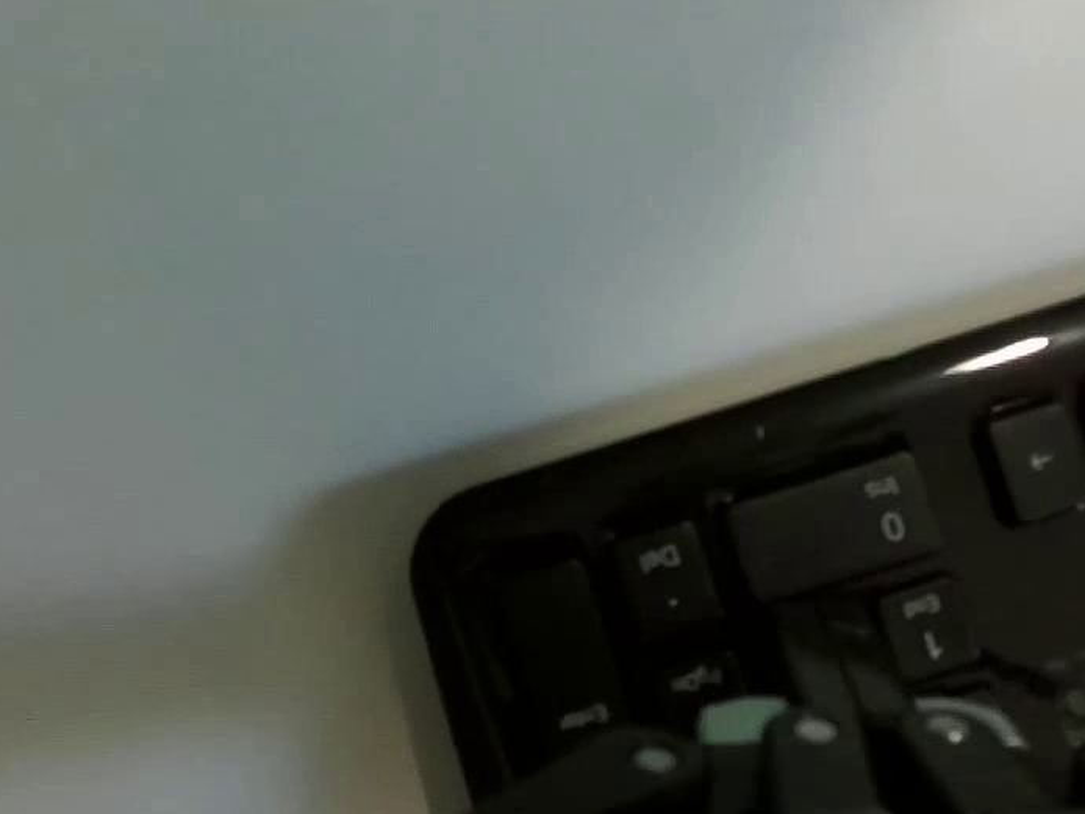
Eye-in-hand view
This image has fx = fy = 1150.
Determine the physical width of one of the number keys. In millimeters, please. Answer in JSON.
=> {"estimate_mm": 17}
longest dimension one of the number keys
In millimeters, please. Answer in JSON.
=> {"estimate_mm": 32}
